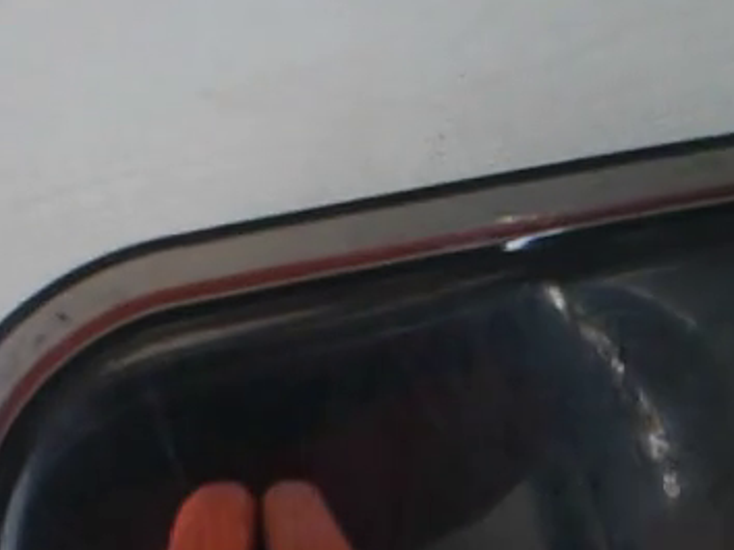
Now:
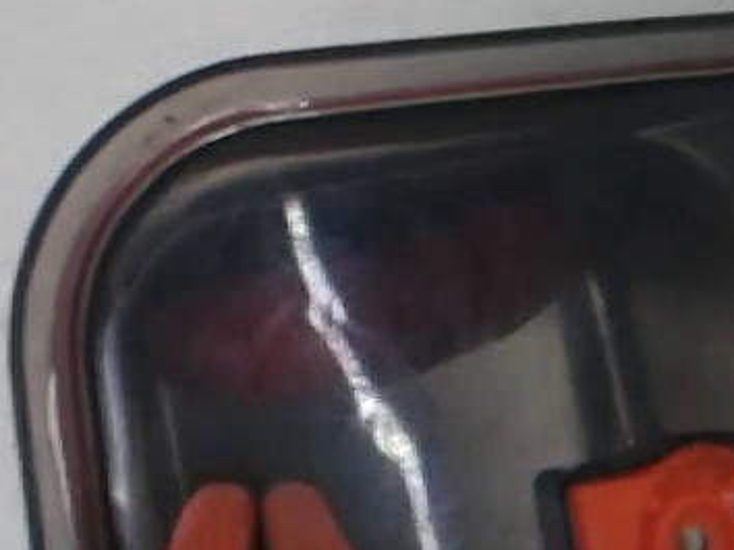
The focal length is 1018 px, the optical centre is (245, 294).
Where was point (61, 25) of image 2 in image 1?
out of view
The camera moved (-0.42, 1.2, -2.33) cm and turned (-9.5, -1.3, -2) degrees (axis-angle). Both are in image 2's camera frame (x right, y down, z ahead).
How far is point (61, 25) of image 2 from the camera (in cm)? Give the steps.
In image 1: out of view, so can't triangulate
Estimated depth ≈ 22.4 cm
